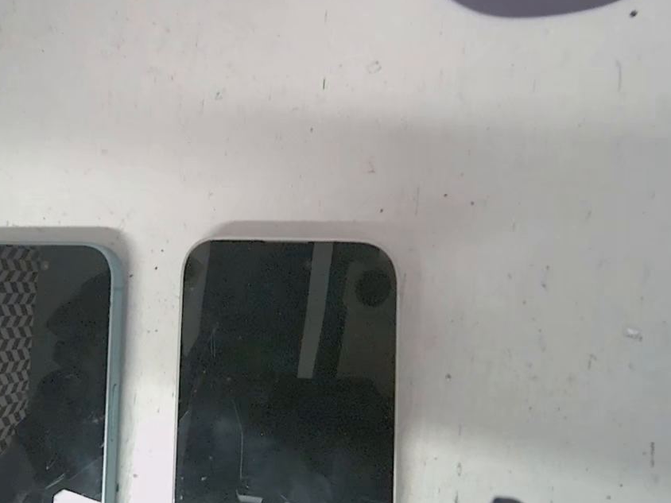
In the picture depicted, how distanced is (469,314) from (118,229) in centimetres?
12.2

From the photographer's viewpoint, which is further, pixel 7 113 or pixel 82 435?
pixel 7 113

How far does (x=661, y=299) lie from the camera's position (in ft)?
0.572

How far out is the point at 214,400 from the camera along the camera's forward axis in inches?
6.85

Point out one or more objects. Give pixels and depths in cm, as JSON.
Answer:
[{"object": "white-edged black phone", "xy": [285, 396], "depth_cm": 17.2}, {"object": "teal-edged phone", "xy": [27, 396], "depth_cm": 17.2}]

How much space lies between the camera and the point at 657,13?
7.17 inches

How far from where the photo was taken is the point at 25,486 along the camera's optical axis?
0.556 ft

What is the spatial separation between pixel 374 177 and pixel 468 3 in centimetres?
6.1

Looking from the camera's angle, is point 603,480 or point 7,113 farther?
point 7,113

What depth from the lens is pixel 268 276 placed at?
0.176m

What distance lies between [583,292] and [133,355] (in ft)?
0.475

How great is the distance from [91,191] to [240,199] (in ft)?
0.193

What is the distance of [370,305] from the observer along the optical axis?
0.565ft

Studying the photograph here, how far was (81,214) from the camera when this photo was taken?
7.32 inches

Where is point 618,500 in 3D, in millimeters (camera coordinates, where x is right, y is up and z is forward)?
(77, -66, 170)

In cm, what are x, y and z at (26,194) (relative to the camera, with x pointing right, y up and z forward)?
(-12.0, 2.1, 18.8)

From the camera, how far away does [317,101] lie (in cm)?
18.5
